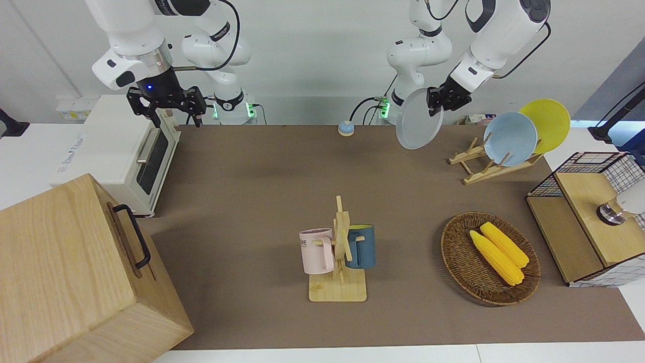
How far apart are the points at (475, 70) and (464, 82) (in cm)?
3.8
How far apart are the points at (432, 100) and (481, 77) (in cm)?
14.8
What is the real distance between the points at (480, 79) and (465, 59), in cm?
5.8
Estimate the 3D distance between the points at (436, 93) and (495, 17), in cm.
21.5
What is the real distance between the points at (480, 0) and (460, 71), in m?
0.145
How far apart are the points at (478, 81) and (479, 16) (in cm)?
13.3
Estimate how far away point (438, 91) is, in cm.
80.7
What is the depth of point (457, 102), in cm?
85.4
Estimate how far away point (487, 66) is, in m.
0.687
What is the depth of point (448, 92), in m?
0.802
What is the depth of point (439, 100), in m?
0.843
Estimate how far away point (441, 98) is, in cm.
82.6
